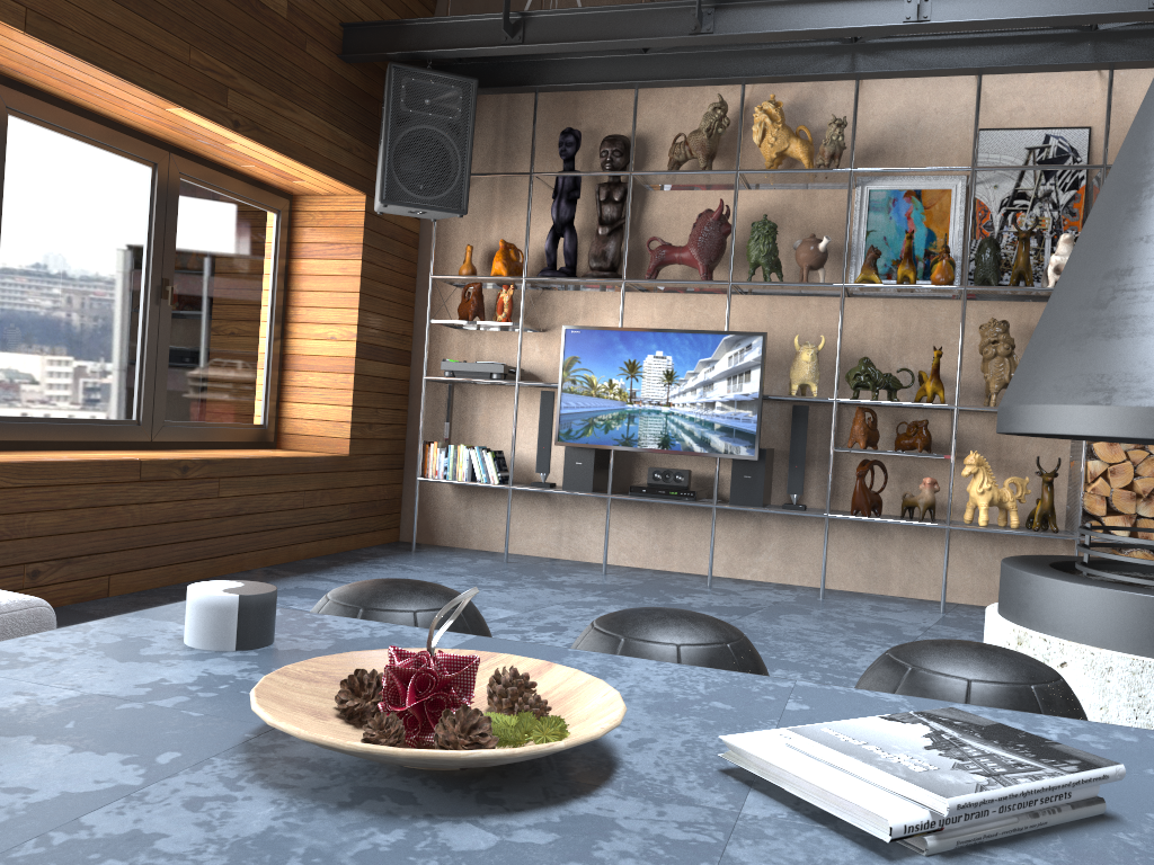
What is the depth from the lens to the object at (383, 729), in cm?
97.7
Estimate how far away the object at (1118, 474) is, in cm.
467.2
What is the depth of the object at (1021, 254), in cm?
481.7
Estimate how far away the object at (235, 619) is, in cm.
148.5
